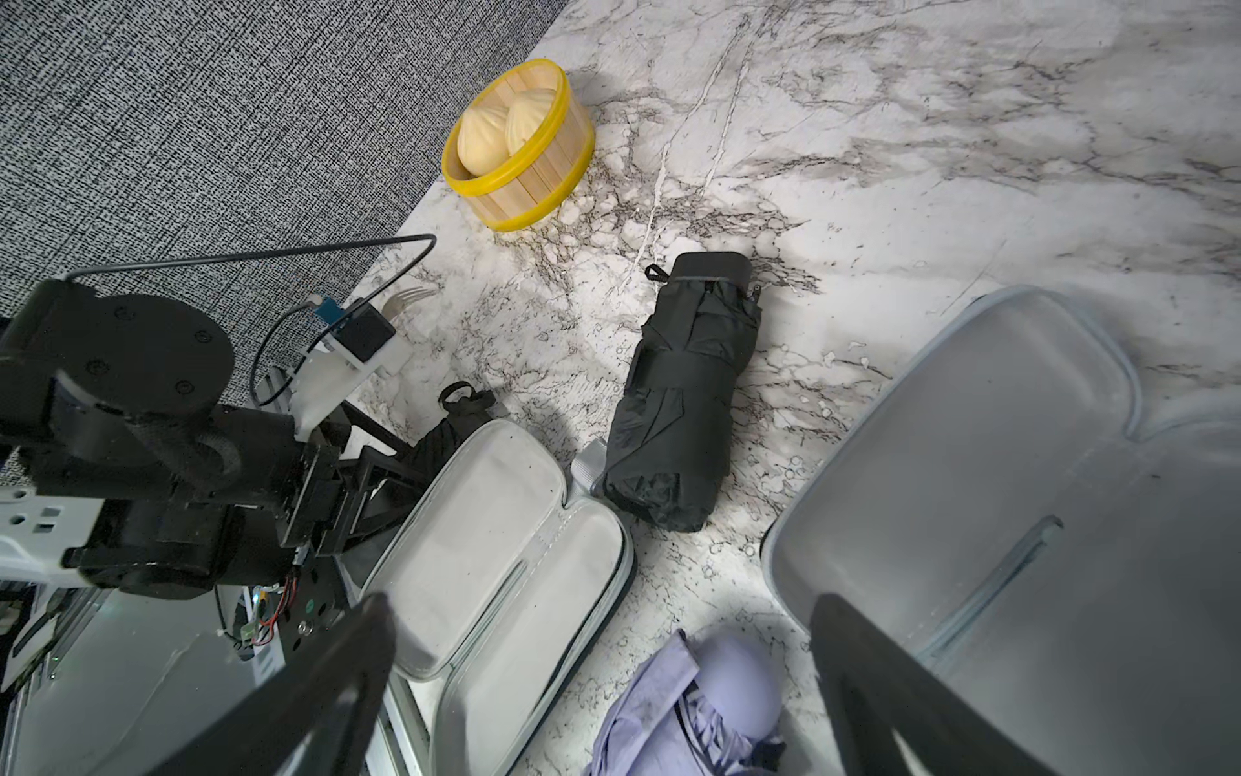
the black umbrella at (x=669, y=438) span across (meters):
0.065
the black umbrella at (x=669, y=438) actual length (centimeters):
17.0
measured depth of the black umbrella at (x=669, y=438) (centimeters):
24.7
